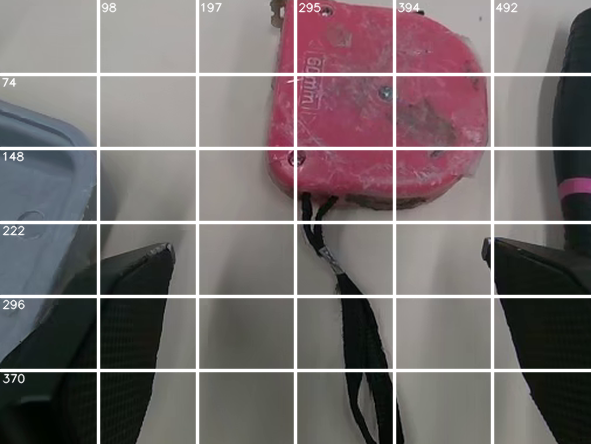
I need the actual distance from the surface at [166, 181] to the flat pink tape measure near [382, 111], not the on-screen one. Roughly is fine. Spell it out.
six centimetres
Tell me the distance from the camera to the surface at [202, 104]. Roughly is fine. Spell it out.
fourteen centimetres
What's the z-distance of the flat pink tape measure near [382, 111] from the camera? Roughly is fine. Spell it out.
twelve centimetres
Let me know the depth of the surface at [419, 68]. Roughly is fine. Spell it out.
thirteen centimetres
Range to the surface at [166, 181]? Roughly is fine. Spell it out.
thirteen centimetres
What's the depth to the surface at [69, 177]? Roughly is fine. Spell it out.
twelve centimetres
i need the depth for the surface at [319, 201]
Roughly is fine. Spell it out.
twelve centimetres
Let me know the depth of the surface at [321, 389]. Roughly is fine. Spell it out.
eleven centimetres
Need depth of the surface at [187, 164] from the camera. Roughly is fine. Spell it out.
thirteen centimetres
